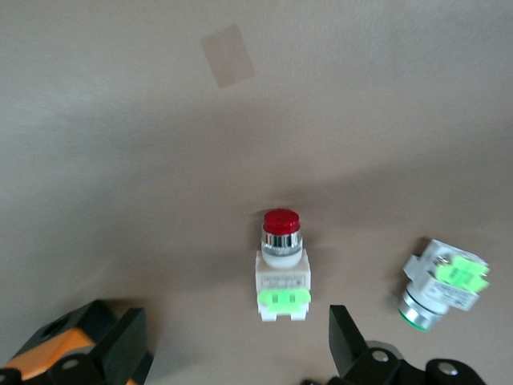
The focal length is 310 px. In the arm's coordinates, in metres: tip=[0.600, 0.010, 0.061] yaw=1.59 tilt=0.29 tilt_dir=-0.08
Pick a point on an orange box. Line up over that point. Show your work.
Orange box: at (45, 358)
Where the gripper would land: (247, 245)
Gap right in the picture ≈ -0.131 m
Gap up in the picture ≈ -0.052 m
Picture right, in the arm's axes = (cos(yaw), sin(yaw)) = (cos(1.59), sin(1.59)) = (-0.019, 1.000)
Picture up, in the arm's axes = (-sin(yaw), cos(yaw)) = (-1.000, -0.019)
Move = gap right × picture right + gap up × picture up = -0.131 × (-0.019, 1.000) + (-0.052) × (-1.000, -0.019) = (0.054, -0.130) m
New position = tip + move = (0.600, 0.010) + (0.054, -0.130) = (0.654, -0.120) m
Distance to move = √(0.054² + (-0.130)²) = 0.141 m
Lined up before the move (within 0.02 m)? 0.141 ≥ 0.02, so no
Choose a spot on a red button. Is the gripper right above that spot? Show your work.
Red button: at (281, 265)
Where the gripper would land: (247, 245)
Gap right in the picture ≈ 0.024 m
Gap up in the picture ≈ 0.001 m
Picture right, in the arm's axes = (cos(yaw), sin(yaw)) = (cos(1.59), sin(1.59)) = (-0.019, 1.000)
Picture up, in the arm's axes = (-sin(yaw), cos(yaw)) = (-1.000, -0.019)
Move = gap right × picture right + gap up × picture up = 0.024 × (-0.019, 1.000) + 0.001 × (-1.000, -0.019) = (-0.001, 0.024) m
New position = tip + move = (0.600, 0.010) + (-0.001, 0.024) = (0.599, 0.034) m
Distance to move = √((-0.001)² + 0.024²) = 0.024 m
Lined up (within 0.02 m)? 0.024 ≥ 0.02, so no
